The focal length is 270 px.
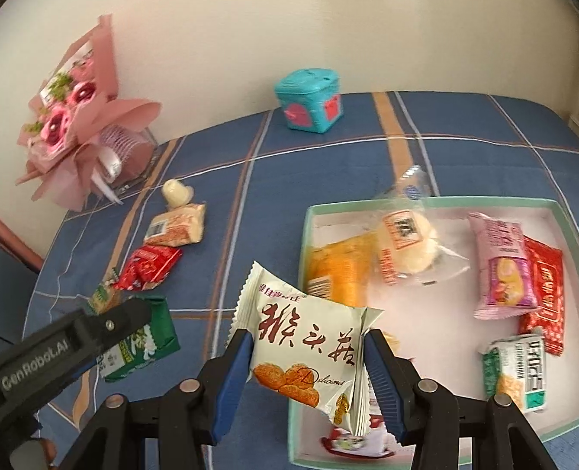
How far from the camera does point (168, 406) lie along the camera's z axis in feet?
0.19

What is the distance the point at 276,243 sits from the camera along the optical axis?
0.29 meters

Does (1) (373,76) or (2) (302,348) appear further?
(1) (373,76)

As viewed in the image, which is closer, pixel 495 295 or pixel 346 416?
pixel 346 416

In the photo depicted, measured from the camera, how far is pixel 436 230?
9.35 inches

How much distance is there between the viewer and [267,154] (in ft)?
1.27

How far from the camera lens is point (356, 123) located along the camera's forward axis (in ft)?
1.25

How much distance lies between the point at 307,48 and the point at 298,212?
312 mm

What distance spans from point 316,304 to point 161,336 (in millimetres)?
102

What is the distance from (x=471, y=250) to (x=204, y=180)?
1.213 ft

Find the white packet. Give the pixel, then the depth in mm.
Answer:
(305, 340), 108 mm

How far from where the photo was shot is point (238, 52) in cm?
39.2

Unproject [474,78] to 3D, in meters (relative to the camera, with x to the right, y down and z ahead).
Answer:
(0.340, -0.315, 0.352)

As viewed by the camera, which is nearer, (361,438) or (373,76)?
(361,438)

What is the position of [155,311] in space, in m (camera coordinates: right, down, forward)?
(-0.088, 0.047, 0.152)

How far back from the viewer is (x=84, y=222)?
49.6cm

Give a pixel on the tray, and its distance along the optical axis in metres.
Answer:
(449,349), 0.175 metres

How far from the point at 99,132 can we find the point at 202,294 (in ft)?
0.95

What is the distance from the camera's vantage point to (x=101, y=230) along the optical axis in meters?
0.44
